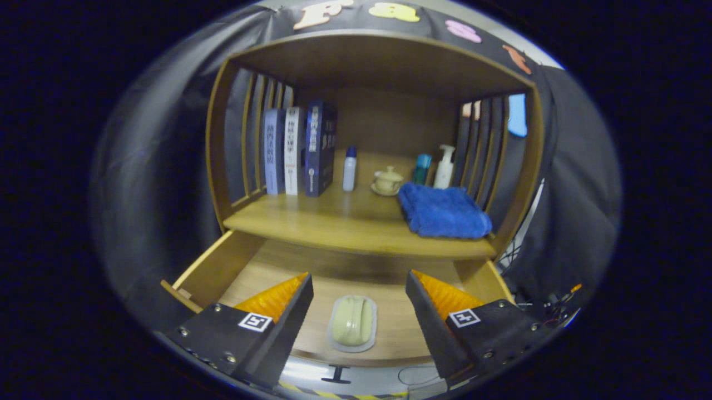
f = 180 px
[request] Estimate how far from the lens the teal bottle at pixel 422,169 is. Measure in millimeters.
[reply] Depth: 452 millimeters.
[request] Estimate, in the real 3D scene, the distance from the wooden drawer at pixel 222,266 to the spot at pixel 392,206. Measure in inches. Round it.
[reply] approx 16 inches
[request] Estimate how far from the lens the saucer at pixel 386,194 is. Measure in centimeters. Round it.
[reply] The saucer at pixel 386,194 sits about 48 centimeters away.
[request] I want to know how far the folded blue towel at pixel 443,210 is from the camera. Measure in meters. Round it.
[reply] 0.31 meters or so.
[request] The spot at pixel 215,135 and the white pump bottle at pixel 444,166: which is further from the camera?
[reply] The white pump bottle at pixel 444,166 is farther.
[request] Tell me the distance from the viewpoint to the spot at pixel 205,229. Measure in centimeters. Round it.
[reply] Estimated at 59 centimeters.
